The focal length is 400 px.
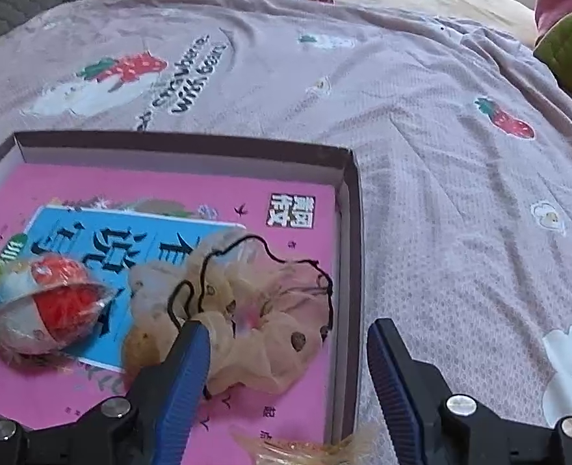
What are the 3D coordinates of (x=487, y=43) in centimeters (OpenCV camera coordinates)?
(31.4, -29.4, 51.6)

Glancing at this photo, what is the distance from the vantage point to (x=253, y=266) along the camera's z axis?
196 mm

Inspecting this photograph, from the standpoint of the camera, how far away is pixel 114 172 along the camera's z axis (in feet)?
0.98

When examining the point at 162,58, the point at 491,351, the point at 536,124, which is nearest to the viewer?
the point at 491,351

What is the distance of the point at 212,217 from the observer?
26.8 centimetres

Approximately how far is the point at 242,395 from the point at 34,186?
0.806 ft

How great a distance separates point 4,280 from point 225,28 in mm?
491

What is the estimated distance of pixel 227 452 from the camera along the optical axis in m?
0.16

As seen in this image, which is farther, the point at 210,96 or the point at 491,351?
the point at 210,96

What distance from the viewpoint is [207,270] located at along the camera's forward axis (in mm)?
175

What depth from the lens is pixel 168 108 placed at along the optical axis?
368mm

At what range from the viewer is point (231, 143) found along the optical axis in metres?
0.29

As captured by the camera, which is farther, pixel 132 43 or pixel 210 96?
pixel 132 43

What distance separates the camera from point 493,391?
18.2 centimetres

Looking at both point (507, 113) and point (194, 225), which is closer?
point (194, 225)

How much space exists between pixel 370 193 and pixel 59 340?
22.9cm

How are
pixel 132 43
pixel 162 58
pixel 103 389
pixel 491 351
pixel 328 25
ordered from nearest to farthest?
pixel 103 389 → pixel 491 351 → pixel 162 58 → pixel 132 43 → pixel 328 25

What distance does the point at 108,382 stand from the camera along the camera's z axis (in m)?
0.18

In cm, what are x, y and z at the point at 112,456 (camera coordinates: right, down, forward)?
(-3.3, 4.2, 6.2)

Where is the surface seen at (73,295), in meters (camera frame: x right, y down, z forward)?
(-0.103, 0.031, 0.173)

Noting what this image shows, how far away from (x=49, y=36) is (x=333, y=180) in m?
0.59

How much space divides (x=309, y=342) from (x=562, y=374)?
0.16 metres

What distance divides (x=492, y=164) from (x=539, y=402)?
0.22 meters
